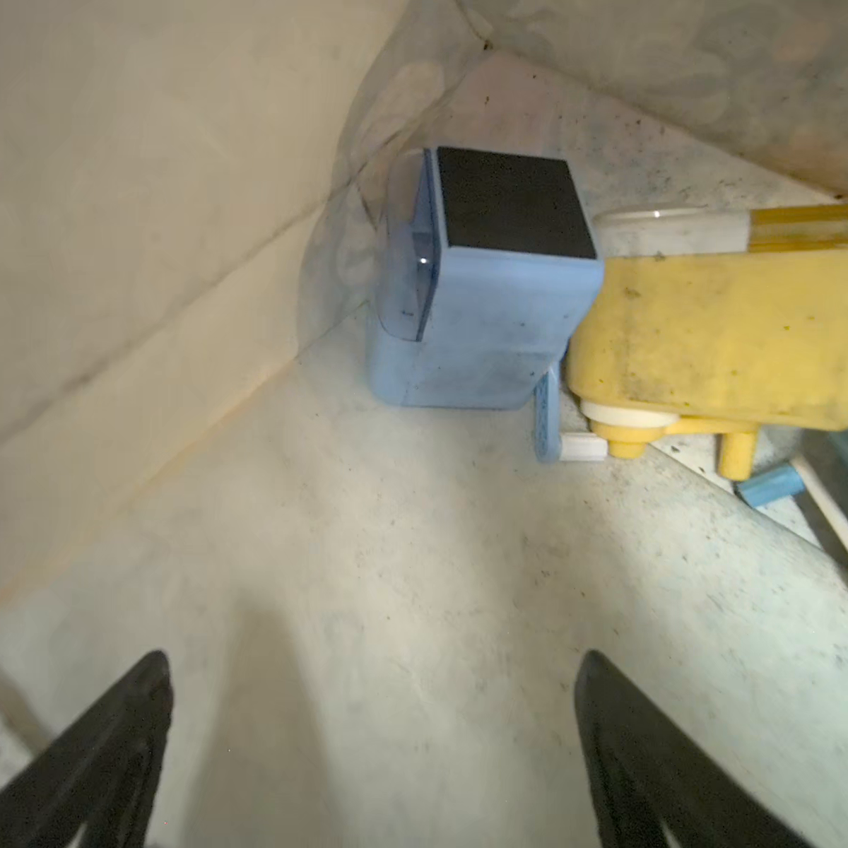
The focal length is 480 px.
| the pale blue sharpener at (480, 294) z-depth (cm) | 14 |
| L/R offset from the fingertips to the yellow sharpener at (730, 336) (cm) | right 12 |
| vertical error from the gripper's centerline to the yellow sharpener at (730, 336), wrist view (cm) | up 4 |
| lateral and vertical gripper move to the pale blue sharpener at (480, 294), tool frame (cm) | right 3; up 5 |
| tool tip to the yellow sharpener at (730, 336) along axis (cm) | 9 |
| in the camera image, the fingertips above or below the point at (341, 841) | above |
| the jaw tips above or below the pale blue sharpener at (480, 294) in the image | below |
